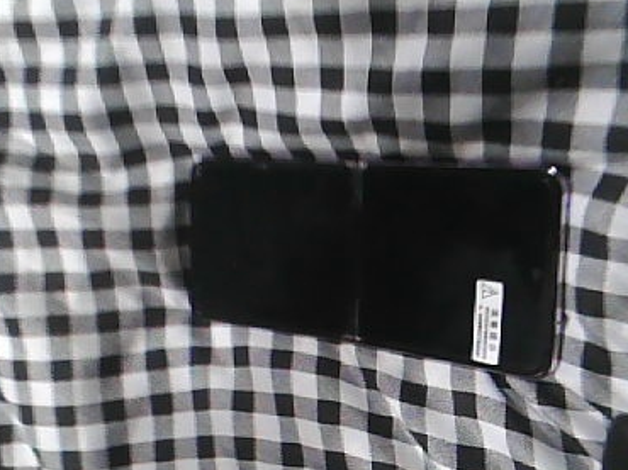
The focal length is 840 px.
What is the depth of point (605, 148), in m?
0.277
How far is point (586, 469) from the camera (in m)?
0.297
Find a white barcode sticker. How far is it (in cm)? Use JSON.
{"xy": [486, 318], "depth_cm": 30.6}
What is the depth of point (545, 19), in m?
0.270
